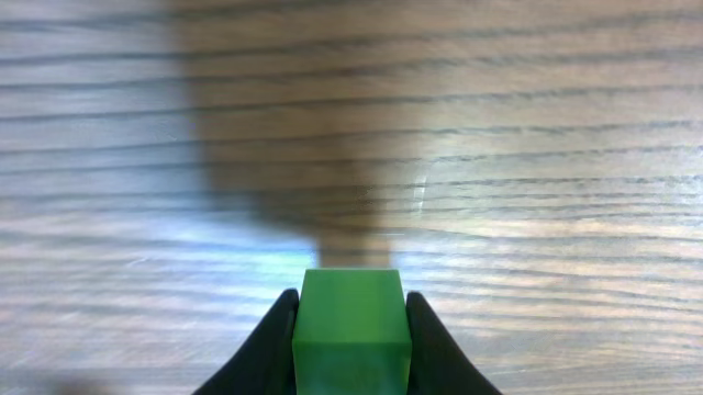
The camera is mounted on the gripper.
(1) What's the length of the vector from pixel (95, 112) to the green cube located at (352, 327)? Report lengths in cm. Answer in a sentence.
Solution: The direct distance between pixel (95, 112) and the green cube located at (352, 327) works out to 8.8 cm.
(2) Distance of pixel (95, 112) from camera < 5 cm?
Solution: no
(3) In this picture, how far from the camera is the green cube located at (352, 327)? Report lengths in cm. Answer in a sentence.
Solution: The image puts the green cube located at (352, 327) at a depth of 7.7 cm.
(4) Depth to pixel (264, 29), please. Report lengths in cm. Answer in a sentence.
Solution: The depth of pixel (264, 29) is 8.9 cm.
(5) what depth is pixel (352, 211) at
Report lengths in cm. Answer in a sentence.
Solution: The z-distance from the camera to pixel (352, 211) is 11.3 cm.
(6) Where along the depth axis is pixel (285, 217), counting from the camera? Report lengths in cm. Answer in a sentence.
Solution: The range from the camera to pixel (285, 217) is 11.3 cm.
